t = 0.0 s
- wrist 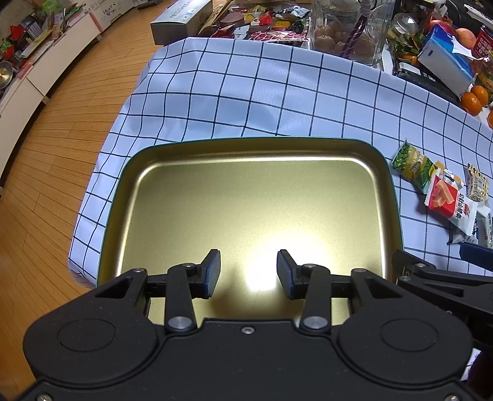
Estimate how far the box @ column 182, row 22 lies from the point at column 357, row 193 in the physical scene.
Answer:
Approx. 38.3 centimetres.
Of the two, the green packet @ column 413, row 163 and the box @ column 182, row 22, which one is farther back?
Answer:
The box.
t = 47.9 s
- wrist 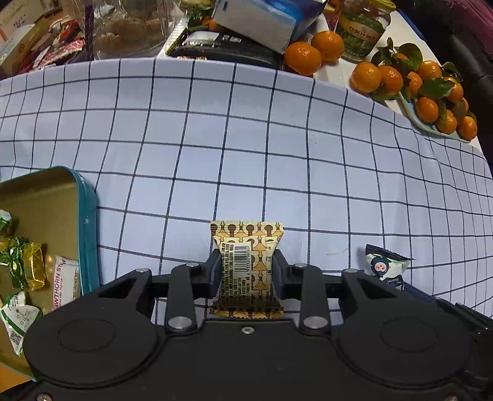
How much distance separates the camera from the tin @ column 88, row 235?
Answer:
Approx. 15.4 centimetres.
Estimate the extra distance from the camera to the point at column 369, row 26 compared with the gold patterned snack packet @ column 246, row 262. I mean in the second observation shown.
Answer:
Approx. 6.7 centimetres.
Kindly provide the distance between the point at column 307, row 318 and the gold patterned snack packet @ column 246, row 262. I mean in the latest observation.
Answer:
Approx. 8.2 centimetres.
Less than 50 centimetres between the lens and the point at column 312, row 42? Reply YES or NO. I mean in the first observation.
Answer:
YES.
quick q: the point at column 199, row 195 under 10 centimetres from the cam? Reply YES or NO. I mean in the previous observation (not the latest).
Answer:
NO.
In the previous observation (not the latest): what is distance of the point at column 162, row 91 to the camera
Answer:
Approx. 28.5 centimetres.
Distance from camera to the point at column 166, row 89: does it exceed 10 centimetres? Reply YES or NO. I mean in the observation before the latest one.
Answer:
YES.
